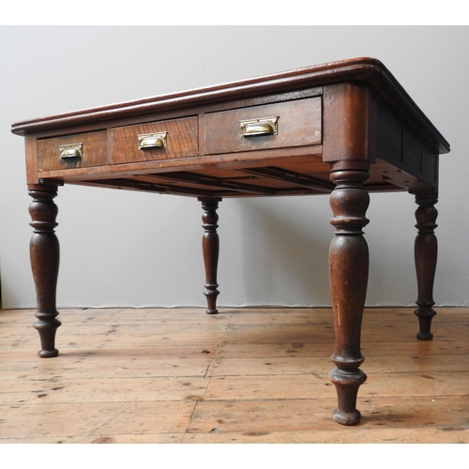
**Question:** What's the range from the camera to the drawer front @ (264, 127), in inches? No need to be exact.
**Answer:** Approx. 65 in.

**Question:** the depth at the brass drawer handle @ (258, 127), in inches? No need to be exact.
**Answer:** Approx. 65 in.

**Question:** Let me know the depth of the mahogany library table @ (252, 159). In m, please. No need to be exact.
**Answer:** Approx. 1.68 m.

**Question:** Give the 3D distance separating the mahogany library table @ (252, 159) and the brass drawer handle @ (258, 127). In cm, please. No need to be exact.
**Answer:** Approx. 8 cm.

